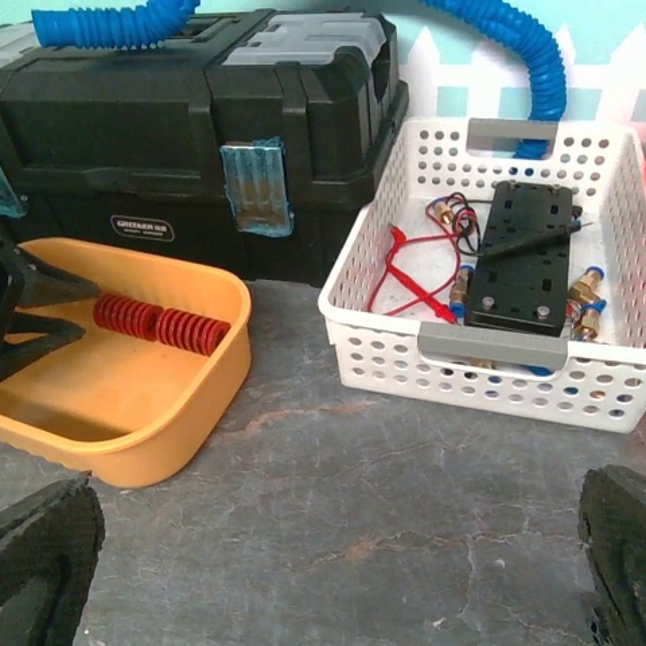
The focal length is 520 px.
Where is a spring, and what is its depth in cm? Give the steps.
Pixel: (185, 330)
Edge pixels: (186, 349), (196, 315)
Size in the image = sqrt((196 - 186)^2 + (349 - 315)^2) = 35 px
True size ≈ 2.7 cm
Distance = focal length * true size / size in the image = 520 * 2.7 / 35 = 40.1 cm
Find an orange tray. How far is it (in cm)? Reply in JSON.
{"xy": [119, 407], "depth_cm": 38.0}
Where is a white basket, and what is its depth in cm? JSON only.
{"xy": [610, 380], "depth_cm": 29.1}
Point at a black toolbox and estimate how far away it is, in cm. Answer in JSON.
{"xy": [226, 147], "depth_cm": 36.4}
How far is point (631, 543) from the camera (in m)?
0.078
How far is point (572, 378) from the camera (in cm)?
29.8
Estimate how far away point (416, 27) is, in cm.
47.2
